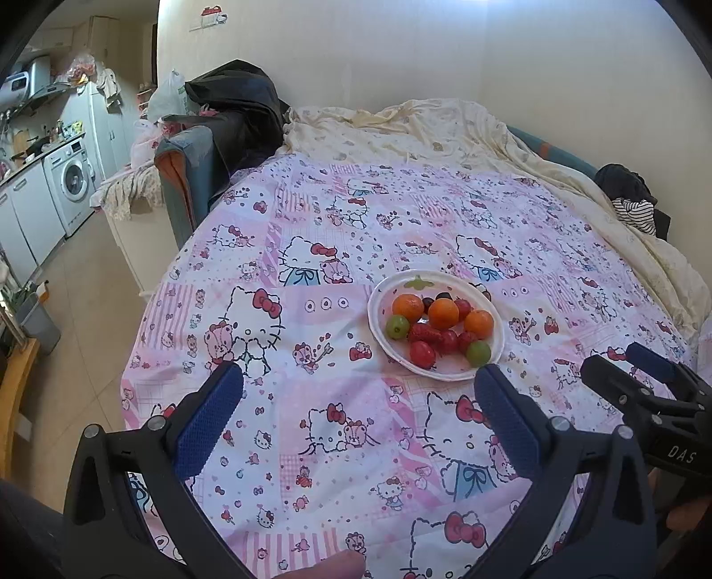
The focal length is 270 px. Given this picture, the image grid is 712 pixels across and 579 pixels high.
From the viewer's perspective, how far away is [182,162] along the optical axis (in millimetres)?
392

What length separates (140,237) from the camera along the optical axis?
654 millimetres

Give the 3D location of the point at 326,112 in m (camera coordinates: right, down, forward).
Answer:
(-0.174, -0.968, 1.311)

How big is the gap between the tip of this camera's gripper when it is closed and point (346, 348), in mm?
203

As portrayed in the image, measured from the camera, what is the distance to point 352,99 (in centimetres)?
134.7

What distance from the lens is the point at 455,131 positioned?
1.27m

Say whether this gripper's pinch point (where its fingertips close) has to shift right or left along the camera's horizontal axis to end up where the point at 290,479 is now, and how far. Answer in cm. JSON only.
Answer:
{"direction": "left", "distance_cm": 6.2}

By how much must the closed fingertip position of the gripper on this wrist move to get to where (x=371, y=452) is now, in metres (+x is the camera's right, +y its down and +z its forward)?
(0.013, 0.127, 0.101)

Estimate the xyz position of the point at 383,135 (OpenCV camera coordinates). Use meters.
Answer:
(0.128, -0.746, 1.213)

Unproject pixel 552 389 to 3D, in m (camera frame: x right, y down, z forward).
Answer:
(0.256, 0.136, 0.277)

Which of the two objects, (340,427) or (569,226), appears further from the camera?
(569,226)

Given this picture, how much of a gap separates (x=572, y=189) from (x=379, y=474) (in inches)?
43.84

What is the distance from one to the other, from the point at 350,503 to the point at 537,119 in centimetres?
169.2

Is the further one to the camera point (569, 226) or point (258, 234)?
point (569, 226)

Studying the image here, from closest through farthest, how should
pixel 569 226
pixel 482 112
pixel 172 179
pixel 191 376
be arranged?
pixel 191 376 < pixel 172 179 < pixel 569 226 < pixel 482 112

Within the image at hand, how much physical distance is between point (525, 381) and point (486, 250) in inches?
11.31

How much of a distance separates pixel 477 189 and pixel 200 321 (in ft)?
2.76

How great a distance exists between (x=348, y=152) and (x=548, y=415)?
3.410ft

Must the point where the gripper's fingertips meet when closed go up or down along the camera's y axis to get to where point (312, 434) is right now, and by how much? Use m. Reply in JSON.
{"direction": "down", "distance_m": 0.109}

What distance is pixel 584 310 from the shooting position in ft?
1.25

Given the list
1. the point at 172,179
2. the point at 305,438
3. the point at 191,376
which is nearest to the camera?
the point at 305,438

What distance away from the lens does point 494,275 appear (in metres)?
0.45

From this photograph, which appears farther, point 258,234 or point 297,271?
point 258,234

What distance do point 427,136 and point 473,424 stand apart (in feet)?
4.39

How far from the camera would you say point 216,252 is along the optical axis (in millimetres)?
387

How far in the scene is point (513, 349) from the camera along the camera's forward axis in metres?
0.33

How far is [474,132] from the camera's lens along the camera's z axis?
48.98 inches
